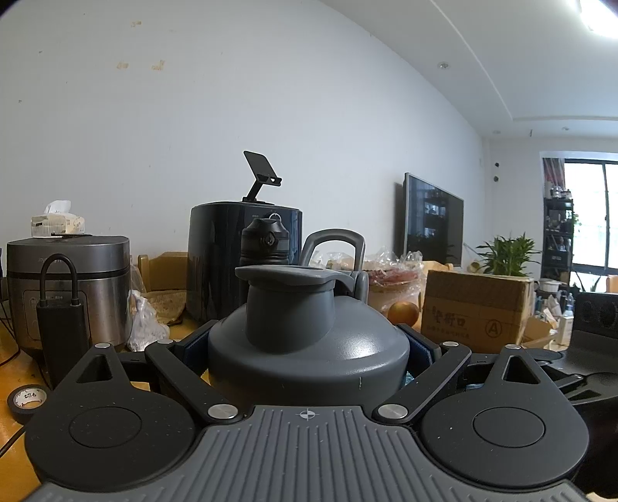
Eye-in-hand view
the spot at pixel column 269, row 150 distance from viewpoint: 1097mm.
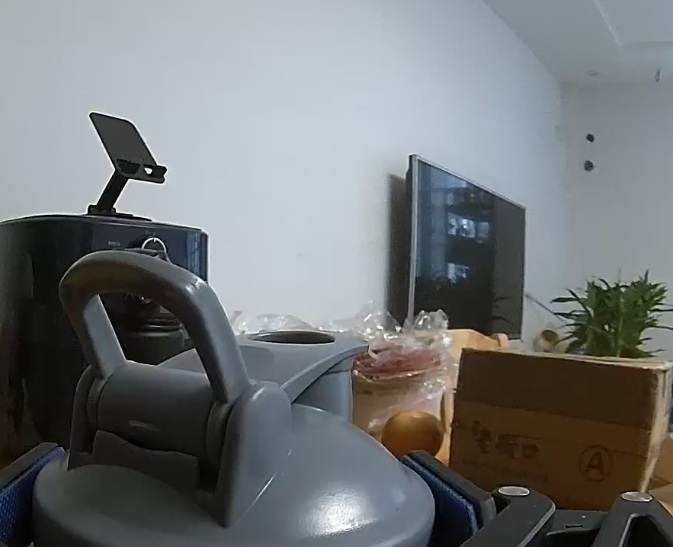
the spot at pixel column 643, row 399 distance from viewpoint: 506mm.
